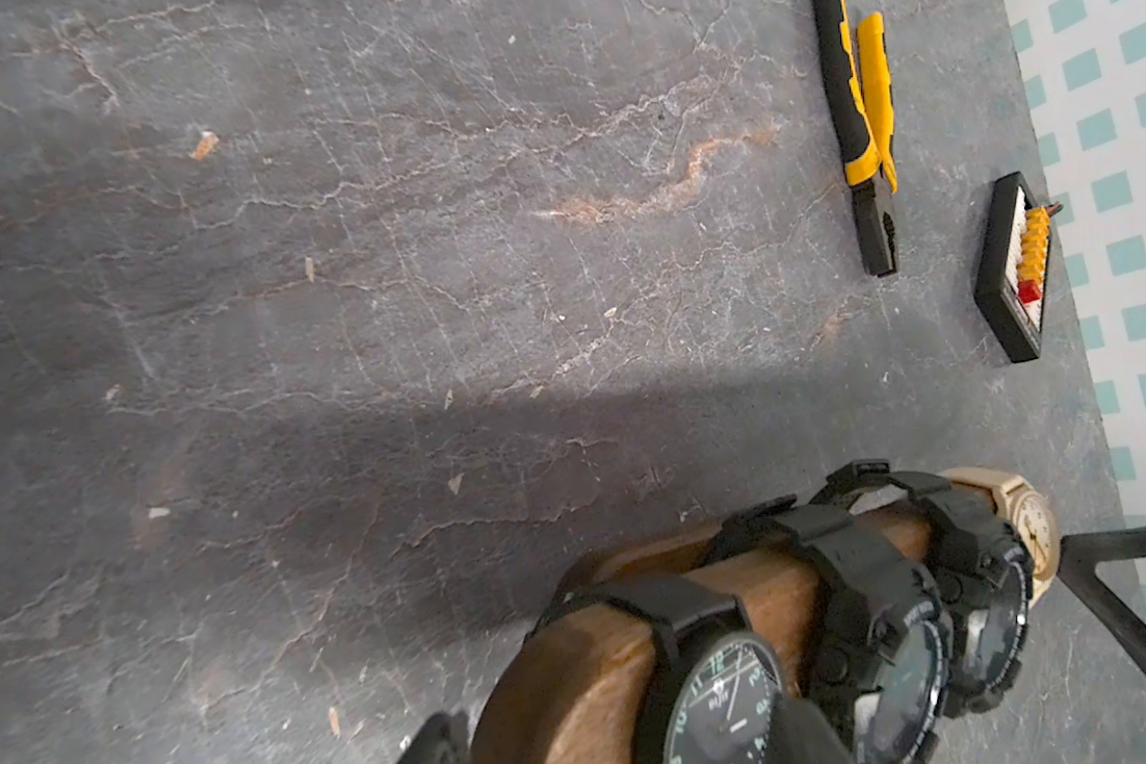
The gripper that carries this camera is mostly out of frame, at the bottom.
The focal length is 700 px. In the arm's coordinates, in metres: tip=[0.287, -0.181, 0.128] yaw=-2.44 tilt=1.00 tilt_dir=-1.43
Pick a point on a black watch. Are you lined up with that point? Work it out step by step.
Black watch: pixel (888, 639)
Spot straight below the gripper: (474, 716)
Offset right in the image ≈ 0.095 m
Offset up in the image ≈ 0.010 m
Image right, in the arm's axes = (cos(yaw), sin(yaw)) = (cos(-2.44), sin(-2.44)) = (-0.764, -0.645)
Image up, in the arm's axes = (-sin(yaw), cos(yaw)) = (0.645, -0.764)
Move = offset right × image right + offset up × image up = 0.095 × (-0.764, -0.645) + 0.010 × (0.645, -0.764) = (-0.066, -0.069) m
Goal = tip + move = (0.287, -0.181) + (-0.066, -0.069) = (0.221, -0.250) m
Distance to move = √((-0.066)² + (-0.069)²) = 0.095 m
Lined up (within 0.02 m)? 0.095 ≥ 0.02, so no
